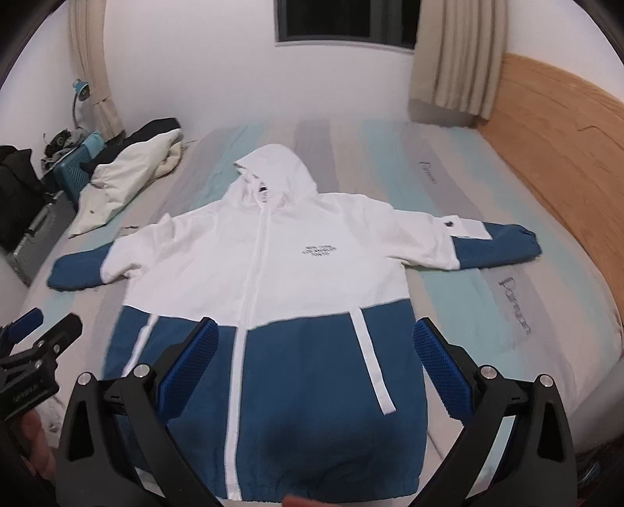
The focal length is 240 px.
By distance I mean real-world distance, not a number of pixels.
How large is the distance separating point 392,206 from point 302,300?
1.254 feet

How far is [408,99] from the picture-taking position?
0.96 meters

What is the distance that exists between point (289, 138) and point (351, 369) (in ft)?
2.95

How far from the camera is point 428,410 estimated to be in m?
0.27

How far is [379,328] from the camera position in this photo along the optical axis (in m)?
0.37

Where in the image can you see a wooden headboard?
[554,117]

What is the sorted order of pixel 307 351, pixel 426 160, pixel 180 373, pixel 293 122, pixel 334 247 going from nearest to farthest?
1. pixel 180 373
2. pixel 307 351
3. pixel 334 247
4. pixel 426 160
5. pixel 293 122

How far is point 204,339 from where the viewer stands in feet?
0.30

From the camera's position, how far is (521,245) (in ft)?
1.54

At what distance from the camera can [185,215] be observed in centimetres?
60.9

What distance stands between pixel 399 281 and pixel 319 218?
24.9cm

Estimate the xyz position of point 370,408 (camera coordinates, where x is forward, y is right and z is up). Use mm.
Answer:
(281, 77, -219)

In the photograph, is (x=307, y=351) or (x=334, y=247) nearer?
(x=307, y=351)

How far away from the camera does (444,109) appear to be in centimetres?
96.7

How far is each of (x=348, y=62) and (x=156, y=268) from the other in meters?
1.12

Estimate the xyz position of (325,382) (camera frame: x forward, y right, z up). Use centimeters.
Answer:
(31.1, 1.4, -18.6)

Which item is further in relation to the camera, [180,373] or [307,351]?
[307,351]

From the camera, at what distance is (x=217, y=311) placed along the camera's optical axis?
39.7cm
